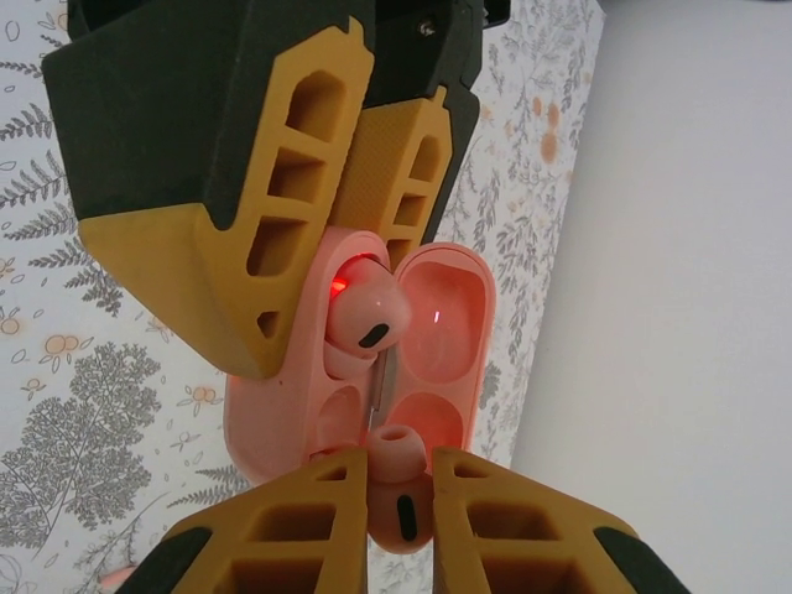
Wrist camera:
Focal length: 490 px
In the picture, would the flowery cloth located at column 114, row 451 be moved right or left to get to the pink earbud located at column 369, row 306?
Right
Which direction on screen, down or up, brings the pink earbud to the flowery cloth located at column 114, row 451?
Down
For a robot that picked up the pink case located at column 301, row 413, which way would it carry it to reach the flowery cloth located at column 114, row 451, left or right in the frame?
Left
Tell me whether the pink earbud needs to go down or up in the image to reach the pink case located at column 301, row 413.
Down
For grasp planning: is the width of the pink earbud more than 40 mm? Answer yes or no.
No
If someone dragged the flowery cloth located at column 114, row 451 to the pink case located at column 301, row 413, would that drag bring the object closer to the camera or farther from it?
Closer
To end up at the pink earbud, does the flowery cloth located at column 114, row 451 have to move farther from the camera or closer to it?
Closer
